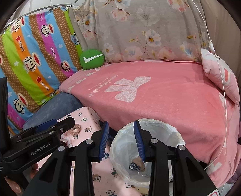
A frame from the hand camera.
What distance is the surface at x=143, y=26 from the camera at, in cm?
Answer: 62.3 cm.
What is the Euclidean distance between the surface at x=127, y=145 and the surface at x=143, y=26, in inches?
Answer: 36.1 in.
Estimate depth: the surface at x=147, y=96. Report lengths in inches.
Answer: 17.1 in.
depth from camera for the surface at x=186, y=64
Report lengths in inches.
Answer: 24.1 in.
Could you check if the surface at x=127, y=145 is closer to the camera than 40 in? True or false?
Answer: True.
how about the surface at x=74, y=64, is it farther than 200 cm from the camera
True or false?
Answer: False.
